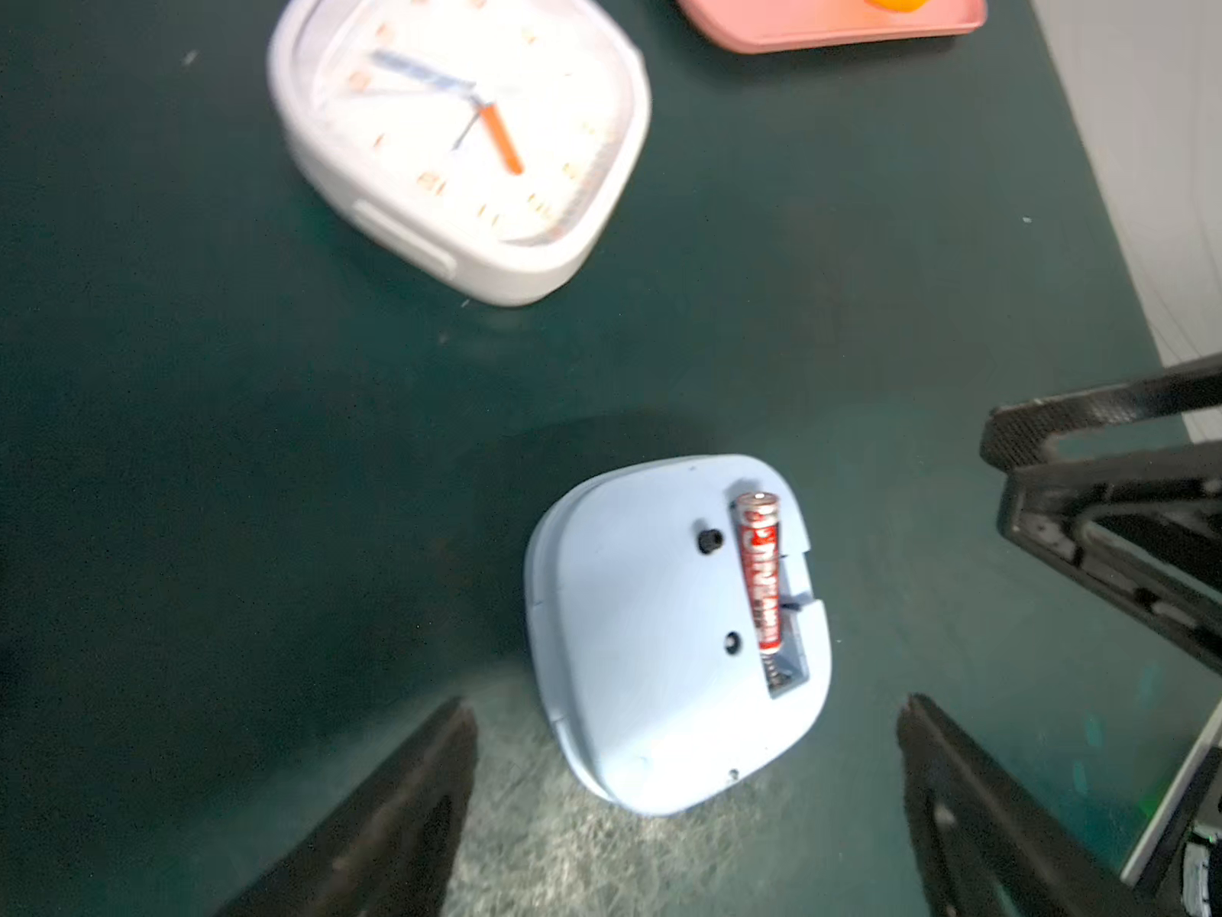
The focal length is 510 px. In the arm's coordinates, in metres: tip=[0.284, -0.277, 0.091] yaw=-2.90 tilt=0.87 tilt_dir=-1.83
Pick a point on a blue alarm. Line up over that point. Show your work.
Blue alarm: pixel (650, 634)
Where the gripper would land: (610, 699)
Offset right in the picture ≈ 0.011 m
Offset up in the picture ≈ 0.014 m
Picture right, in the arm's axes = (cos(yaw), sin(yaw)) = (cos(-2.90), sin(-2.90)) = (-0.971, -0.239)
Picture up, in the arm's axes = (-sin(yaw), cos(yaw)) = (0.239, -0.971)
Move = offset right × picture right + offset up × picture up = 0.011 × (-0.971, -0.239) + 0.014 × (0.239, -0.971) = (-0.007, -0.016) m
Goal = tip + move = (0.284, -0.277) + (-0.007, -0.016) = (0.277, -0.293) m
Distance to move = √((-0.007)² + (-0.016)²) = 0.017 m
Lined up before the move (within 0.02 m)? 0.017 < 0.02, so yes
